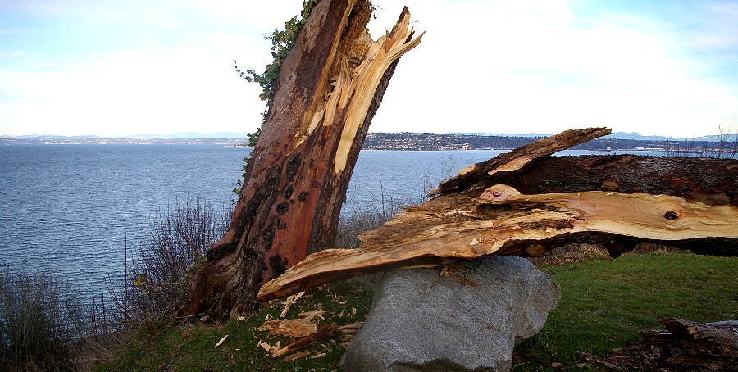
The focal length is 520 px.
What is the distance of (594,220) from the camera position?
505cm

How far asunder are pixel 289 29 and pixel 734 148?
46.6 ft

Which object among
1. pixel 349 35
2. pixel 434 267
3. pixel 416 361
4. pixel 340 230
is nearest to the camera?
pixel 416 361

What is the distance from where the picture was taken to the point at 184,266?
11.3 m

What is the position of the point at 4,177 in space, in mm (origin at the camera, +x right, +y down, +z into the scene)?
(-36273, -857, 51875)

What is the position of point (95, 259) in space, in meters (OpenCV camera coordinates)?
(-8.33, 2.24, 15.88)

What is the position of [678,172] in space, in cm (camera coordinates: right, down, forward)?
(296, -13, 498)

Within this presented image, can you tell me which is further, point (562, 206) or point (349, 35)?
point (349, 35)

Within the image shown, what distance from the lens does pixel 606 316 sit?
7.40 m

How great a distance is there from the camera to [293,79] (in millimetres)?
6898

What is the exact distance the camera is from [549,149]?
553 cm

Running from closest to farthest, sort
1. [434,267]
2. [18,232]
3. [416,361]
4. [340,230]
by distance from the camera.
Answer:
[416,361], [434,267], [340,230], [18,232]

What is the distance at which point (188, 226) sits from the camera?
39.8 feet

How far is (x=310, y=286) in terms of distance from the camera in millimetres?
5684

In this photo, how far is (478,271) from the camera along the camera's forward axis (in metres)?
5.63

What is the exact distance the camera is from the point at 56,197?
33.8m

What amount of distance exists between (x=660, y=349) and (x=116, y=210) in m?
26.4

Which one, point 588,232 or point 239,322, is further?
point 239,322

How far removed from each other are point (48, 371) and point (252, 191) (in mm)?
5789

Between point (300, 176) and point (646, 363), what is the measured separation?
4.41 metres

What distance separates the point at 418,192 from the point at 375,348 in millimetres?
23372

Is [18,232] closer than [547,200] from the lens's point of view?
No

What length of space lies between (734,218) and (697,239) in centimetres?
36
